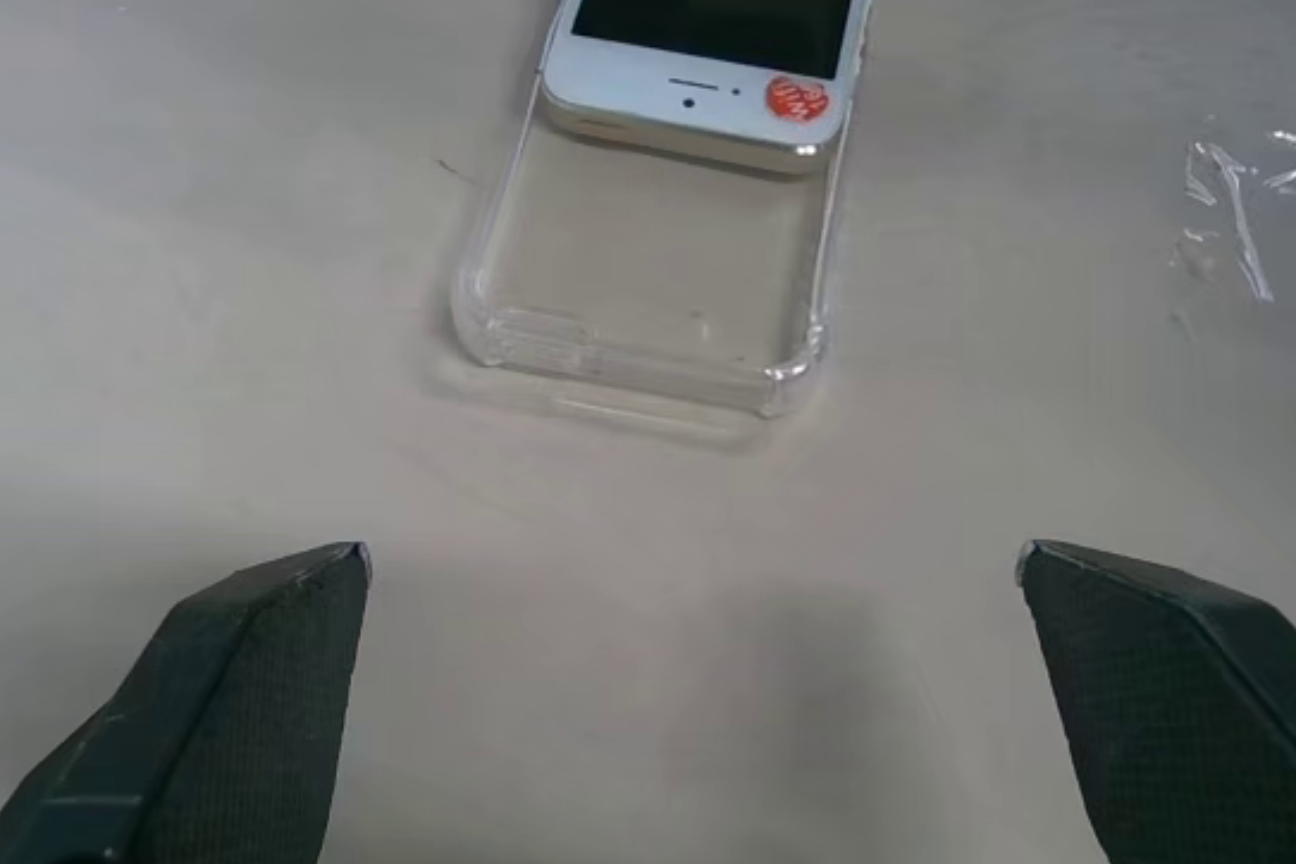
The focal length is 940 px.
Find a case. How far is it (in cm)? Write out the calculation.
Location: (655, 275)
Opposite edges: (479, 225), (826, 279)
Size in pixels = sqrt((826 - 479)^2 + (279 - 225)^2) = 351 px
True size ≈ 5.9 cm
Depth = focal length * true size / size in pixels = 940 * 5.9 / 351 = 15.8 cm
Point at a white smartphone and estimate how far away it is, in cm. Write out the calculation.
Location: (724, 60)
Opposite edges: (553, 25), (858, 70)
Size in pixels = sqrt((858 - 553)^2 + (70 - 25)^2) = 308 px
True size ≈ 5.7 cm
Depth = focal length * true size / size in pixels = 940 * 5.7 / 308 = 17.4 cm
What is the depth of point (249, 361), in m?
0.145
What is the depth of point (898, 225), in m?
0.161
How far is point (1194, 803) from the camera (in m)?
0.070
